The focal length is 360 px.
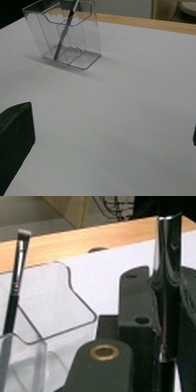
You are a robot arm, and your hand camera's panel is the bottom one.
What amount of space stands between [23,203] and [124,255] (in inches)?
63.99

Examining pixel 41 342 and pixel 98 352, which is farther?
pixel 41 342

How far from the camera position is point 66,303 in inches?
11.53

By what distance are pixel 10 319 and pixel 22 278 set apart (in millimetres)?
31

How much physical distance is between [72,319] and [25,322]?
0.04 metres

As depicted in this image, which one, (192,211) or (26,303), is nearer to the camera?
(26,303)

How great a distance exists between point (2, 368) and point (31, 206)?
1.86 metres

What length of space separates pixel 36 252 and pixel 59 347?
287mm

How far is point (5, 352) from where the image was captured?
0.736 ft

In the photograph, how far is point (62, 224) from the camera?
6.139 feet

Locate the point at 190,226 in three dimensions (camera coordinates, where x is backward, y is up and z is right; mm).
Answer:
(-667, 131, 179)

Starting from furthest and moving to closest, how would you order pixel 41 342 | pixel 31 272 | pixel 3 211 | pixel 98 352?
pixel 3 211
pixel 31 272
pixel 41 342
pixel 98 352

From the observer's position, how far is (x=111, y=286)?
44.2cm

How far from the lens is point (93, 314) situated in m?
0.26

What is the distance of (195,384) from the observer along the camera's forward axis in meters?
0.08

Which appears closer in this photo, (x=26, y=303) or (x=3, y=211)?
(x=26, y=303)

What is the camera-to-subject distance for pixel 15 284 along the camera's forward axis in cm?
26.3

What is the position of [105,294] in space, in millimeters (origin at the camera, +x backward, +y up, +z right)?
(-428, -1, 10)

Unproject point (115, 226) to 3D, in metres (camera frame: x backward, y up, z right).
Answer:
(-0.623, 0.120, 0.031)

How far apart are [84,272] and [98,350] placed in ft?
1.27

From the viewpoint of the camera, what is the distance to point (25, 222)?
5.978 feet

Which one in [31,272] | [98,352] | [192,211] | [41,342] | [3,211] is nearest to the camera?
[98,352]

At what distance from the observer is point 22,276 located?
0.874 ft
